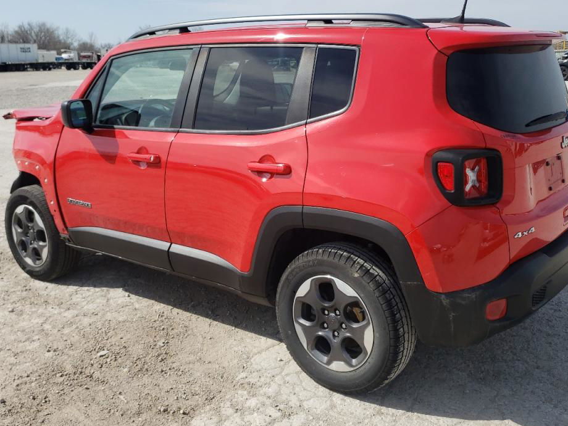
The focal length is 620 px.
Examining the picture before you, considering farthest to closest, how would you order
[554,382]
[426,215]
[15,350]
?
1. [15,350]
2. [554,382]
3. [426,215]

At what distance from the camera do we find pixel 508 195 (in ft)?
8.92

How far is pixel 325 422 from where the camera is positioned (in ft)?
9.70

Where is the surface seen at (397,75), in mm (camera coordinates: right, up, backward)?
(522, 629, -2815)

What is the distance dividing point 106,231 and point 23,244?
113 cm

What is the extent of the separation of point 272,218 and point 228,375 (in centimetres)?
93

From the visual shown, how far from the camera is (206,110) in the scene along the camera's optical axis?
140 inches

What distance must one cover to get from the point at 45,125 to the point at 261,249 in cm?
220

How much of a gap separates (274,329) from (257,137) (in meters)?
1.32

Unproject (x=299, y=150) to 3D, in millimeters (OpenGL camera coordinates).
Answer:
(78, 308, -3041)

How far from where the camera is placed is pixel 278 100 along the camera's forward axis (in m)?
3.23

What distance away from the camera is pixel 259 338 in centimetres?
381

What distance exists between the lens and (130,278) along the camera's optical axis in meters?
4.86

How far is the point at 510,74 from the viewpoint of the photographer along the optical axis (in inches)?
113

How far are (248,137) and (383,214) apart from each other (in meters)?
0.93

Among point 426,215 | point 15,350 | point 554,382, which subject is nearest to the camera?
point 426,215

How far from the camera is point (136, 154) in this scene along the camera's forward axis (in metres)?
3.80

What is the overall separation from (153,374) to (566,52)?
110 feet

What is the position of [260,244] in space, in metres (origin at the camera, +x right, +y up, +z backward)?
(-0.12, -0.17, -3.26)

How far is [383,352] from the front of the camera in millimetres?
2905

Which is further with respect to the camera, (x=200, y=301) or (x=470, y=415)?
(x=200, y=301)

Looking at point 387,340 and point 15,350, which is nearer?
point 387,340

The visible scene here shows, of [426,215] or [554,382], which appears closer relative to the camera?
[426,215]
